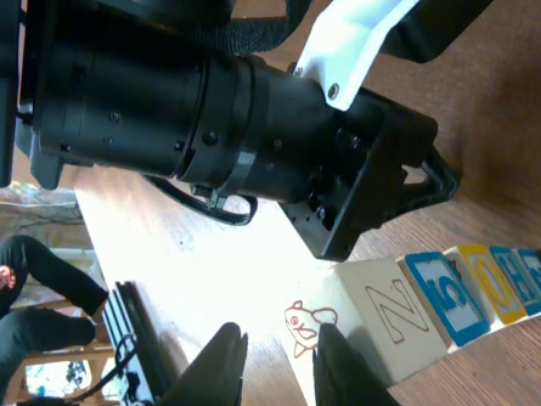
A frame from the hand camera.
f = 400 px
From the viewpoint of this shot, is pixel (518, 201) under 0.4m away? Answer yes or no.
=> yes
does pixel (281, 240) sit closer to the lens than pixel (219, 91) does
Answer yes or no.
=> no
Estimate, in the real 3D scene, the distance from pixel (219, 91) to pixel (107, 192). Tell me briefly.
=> Just about 0.537m.
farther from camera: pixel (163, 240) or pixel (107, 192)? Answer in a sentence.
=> Pixel (107, 192) is more distant.
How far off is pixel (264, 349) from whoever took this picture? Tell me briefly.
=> 0.329m from the camera.
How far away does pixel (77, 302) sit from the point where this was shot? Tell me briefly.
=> Somewhere near 1.621m.
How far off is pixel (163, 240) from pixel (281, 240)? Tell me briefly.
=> approx 0.201m
